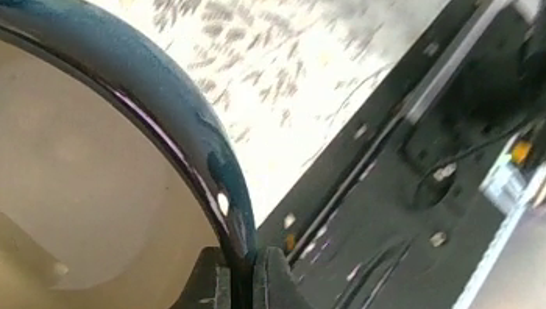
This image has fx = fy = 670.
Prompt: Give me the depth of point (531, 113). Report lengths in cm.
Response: 49 centimeters

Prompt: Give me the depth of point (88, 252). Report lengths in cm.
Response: 18 centimeters

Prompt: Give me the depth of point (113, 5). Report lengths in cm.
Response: 43 centimeters

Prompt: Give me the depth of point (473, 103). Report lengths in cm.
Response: 53 centimeters

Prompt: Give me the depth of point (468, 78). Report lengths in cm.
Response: 53 centimeters

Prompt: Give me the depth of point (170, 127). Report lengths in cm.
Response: 12 centimeters

